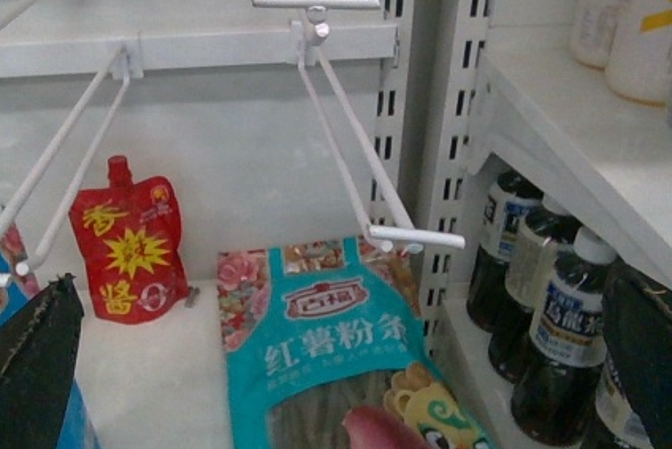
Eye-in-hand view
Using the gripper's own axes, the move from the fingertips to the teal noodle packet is 4.6 cm right, 32.7 cm down and 21.4 cm forward.
